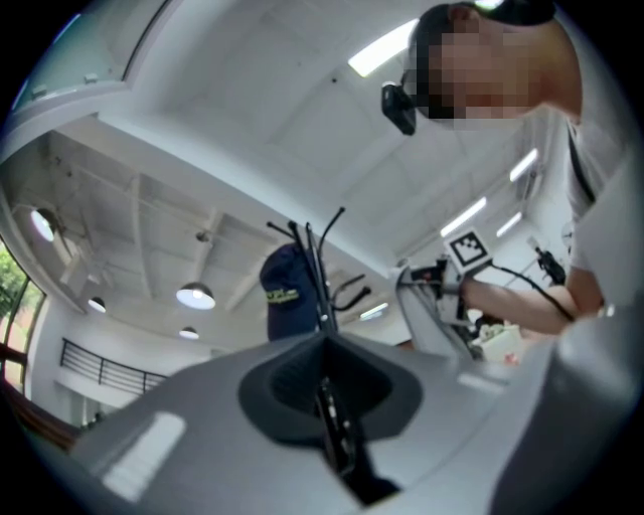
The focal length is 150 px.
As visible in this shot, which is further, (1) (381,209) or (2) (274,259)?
(1) (381,209)

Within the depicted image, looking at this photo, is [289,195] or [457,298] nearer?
[457,298]

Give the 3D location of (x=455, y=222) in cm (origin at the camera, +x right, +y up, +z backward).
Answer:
(263.0, 69.6, -239.8)

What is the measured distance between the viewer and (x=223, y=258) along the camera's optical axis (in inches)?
123.34

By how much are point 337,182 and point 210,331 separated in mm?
5637

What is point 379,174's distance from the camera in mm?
2437

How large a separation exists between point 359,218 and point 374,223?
53.9cm

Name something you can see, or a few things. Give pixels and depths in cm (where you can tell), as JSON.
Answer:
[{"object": "rack", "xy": [314, 267]}, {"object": "cap", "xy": [286, 293], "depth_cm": 31.8}]

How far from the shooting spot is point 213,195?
767 mm

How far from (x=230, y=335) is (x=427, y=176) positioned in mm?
7152

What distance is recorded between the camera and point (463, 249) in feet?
0.644

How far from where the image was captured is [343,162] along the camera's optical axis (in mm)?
2219

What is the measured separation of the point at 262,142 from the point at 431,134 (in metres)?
2.755

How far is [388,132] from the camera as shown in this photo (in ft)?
6.140

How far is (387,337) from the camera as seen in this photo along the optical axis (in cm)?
507.0

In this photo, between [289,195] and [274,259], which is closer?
[274,259]

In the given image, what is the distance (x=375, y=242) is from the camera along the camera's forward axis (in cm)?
293.6

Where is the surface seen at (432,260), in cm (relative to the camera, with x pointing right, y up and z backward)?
(378.4, -7.5, -456.7)
